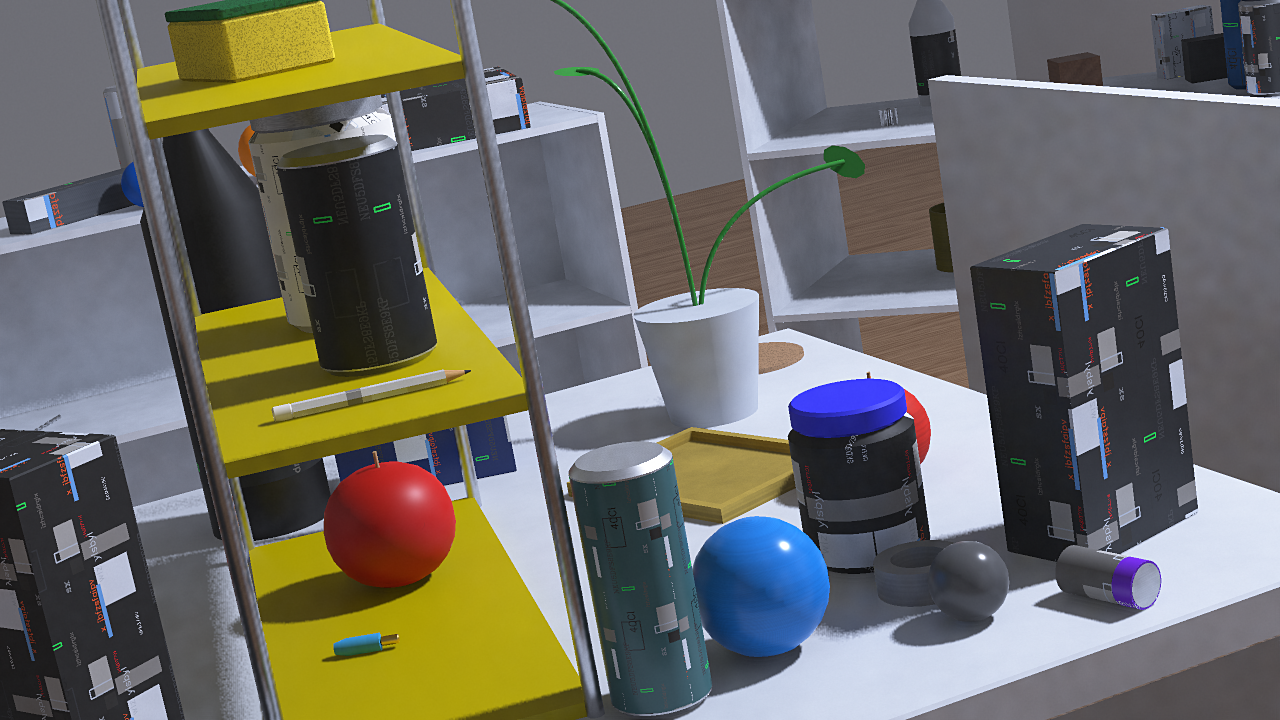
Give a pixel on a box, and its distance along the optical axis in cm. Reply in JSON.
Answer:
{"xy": [1086, 389], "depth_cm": 110.1}

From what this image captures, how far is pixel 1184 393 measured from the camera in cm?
115.6

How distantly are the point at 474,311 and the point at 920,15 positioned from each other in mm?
703

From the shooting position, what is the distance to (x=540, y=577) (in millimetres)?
1258

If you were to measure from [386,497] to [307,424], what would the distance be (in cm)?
21.6

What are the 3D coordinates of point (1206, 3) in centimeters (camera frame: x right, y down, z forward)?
(153.2, -96.4, 547.0)

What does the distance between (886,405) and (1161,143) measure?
0.466 metres

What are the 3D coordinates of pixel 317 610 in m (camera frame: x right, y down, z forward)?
(-0.199, 0.154, 1.245)

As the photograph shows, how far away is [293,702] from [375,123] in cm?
34.4

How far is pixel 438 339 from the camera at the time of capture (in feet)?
3.787

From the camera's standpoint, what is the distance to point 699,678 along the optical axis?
3.370ft

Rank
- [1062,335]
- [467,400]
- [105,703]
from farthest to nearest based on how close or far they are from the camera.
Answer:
[1062,335]
[467,400]
[105,703]

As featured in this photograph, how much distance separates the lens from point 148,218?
0.938 metres

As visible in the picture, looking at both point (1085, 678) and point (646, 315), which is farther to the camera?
point (646, 315)

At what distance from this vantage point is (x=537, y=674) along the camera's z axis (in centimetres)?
108.8

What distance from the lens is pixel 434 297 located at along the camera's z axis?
1272 mm

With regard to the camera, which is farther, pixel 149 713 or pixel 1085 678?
pixel 1085 678

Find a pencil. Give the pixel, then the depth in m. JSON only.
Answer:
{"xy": [365, 394], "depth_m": 1.038}

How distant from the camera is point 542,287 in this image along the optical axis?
273.4cm
